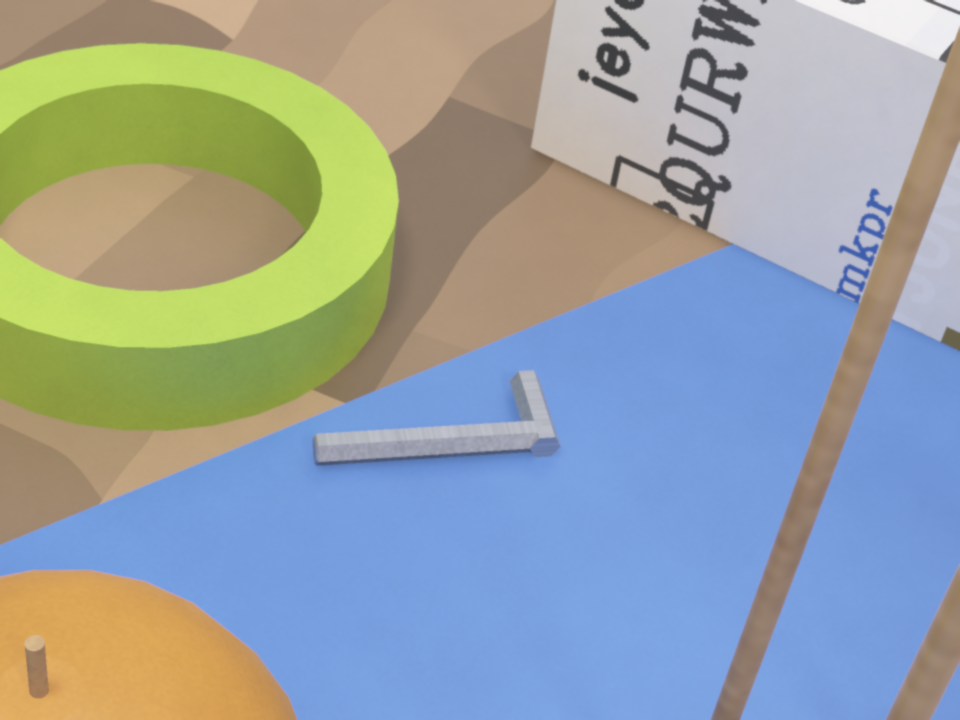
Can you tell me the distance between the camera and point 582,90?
43.1 centimetres

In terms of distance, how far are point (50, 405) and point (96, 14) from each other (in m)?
0.157

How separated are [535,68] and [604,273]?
0.088 m

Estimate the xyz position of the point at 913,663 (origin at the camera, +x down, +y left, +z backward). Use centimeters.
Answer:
(3.4, -4.8, -19.1)

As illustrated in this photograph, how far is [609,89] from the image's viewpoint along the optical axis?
1.397 ft

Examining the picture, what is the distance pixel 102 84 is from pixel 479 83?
0.110 m

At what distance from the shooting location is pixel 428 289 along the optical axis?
406mm

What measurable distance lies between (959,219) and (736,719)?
0.164 metres

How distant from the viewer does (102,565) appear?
1.093 ft

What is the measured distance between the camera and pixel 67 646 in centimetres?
23.2

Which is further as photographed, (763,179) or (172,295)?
(763,179)

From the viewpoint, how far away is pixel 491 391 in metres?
0.382

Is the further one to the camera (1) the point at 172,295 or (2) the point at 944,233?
(2) the point at 944,233

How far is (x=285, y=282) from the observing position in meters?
0.365

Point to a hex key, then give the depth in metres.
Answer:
(451, 438), 0.361 metres

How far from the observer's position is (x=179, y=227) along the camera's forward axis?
412mm

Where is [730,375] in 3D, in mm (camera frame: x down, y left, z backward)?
(4, -58, -395)

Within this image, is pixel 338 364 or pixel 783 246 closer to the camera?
pixel 338 364
